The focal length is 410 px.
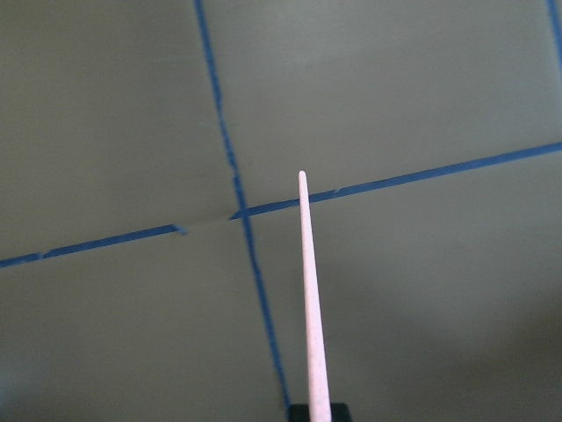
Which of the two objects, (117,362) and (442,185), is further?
(117,362)

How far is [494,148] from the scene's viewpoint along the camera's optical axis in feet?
1.538

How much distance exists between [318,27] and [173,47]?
0.174 metres

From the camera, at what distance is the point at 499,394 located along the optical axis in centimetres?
48.0

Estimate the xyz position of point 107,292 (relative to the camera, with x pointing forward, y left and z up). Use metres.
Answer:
(0.508, 0.218, -0.103)

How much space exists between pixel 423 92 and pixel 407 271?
0.209 meters

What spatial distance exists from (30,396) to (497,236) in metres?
0.617

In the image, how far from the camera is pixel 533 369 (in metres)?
0.476

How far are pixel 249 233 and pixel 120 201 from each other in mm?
165

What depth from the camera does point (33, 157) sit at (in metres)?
0.506

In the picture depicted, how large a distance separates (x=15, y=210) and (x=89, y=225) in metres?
0.100

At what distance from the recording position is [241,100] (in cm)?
48.5

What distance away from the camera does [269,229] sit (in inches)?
19.25

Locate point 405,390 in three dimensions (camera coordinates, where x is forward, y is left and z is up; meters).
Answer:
(0.487, -0.148, -0.217)

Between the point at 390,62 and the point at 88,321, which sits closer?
the point at 390,62

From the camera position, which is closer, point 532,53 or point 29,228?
point 532,53

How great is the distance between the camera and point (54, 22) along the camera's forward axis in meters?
0.497

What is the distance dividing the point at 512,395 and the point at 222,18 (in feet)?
1.851

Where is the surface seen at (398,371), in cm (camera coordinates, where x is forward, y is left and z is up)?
(48.7, -13.9, -19.4)

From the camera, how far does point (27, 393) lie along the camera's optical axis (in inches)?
20.59

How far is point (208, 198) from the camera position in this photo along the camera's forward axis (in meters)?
0.492
